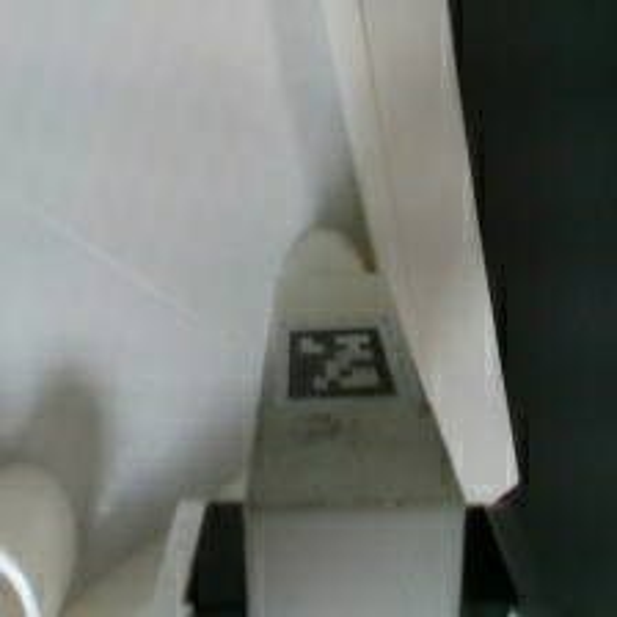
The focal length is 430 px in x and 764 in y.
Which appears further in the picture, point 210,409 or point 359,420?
point 210,409

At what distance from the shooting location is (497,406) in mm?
130

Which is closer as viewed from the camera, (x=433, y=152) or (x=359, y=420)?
(x=359, y=420)

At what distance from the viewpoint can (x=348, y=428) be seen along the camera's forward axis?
0.069 m

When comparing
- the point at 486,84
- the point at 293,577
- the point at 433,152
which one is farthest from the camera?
the point at 486,84

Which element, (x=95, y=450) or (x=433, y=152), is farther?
(x=95, y=450)

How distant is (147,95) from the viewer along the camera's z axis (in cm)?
13.1

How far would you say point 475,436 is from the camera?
132 millimetres

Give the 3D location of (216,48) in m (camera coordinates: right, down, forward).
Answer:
(-0.029, -0.043, 0.130)

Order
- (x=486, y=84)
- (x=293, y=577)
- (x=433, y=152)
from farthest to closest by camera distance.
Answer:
(x=486, y=84) > (x=433, y=152) > (x=293, y=577)

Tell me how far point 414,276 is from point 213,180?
64 mm

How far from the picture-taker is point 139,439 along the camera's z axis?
0.148m

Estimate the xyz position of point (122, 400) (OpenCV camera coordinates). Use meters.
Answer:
(-0.064, 0.018, 0.146)

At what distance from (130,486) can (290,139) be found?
0.087 meters

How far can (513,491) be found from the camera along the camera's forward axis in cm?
16.6

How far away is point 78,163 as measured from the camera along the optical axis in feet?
0.437

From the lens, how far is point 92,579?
0.155m

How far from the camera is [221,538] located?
2.98 inches

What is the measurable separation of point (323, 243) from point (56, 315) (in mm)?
87

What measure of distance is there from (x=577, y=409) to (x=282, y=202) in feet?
0.385

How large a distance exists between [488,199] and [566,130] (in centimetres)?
2.8

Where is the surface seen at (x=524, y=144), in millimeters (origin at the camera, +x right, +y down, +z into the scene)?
(70, -29, 144)
